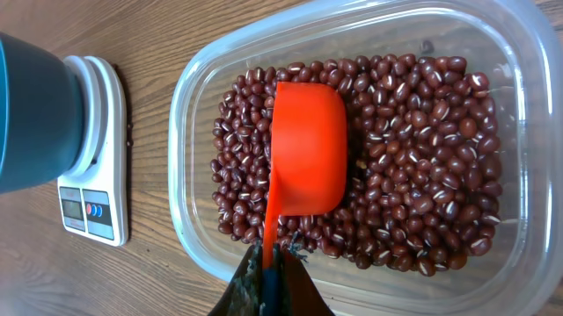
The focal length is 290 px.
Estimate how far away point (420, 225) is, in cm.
11.1
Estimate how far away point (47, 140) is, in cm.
26.5
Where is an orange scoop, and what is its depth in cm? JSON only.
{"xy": [308, 150], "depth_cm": 10.9}
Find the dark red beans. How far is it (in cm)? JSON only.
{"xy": [413, 132], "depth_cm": 12.0}
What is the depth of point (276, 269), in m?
0.077
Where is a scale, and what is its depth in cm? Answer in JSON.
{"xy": [91, 158], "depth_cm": 30.9}
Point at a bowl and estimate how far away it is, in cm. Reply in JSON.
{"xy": [35, 114], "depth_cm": 25.2}
